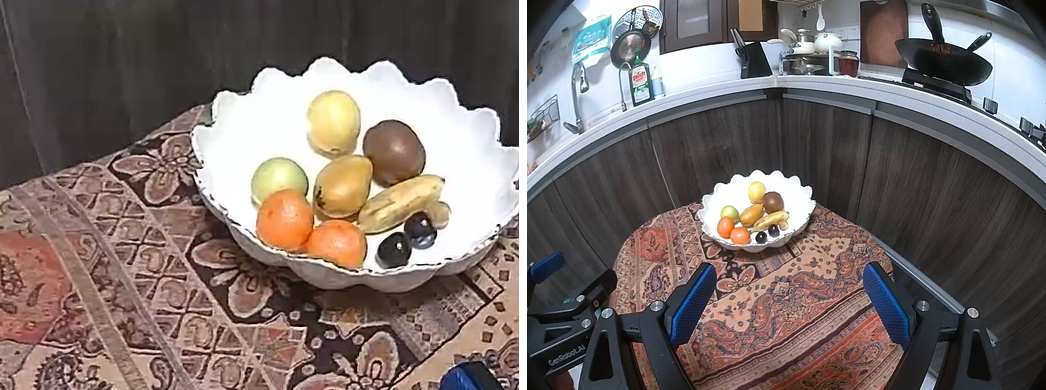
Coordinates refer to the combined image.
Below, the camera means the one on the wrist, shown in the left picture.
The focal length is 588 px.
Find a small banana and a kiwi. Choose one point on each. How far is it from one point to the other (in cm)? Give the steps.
Small banana: pixel (400, 202), depth ≈ 46.8 cm
Kiwi: pixel (395, 152), depth ≈ 49.3 cm
Gap in the image plane ≈ 4.3 cm
Depth gap = 49.3 − 46.8 = 2.5 cm
Distance = √(gap in the image plane² + depth gap²) = √(4.3² + 2.5²) = 5.0 cm
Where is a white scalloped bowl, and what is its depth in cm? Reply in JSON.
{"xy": [472, 162], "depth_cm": 49.6}
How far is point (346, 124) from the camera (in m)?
0.534
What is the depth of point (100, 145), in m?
0.657
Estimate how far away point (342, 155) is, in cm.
55.2
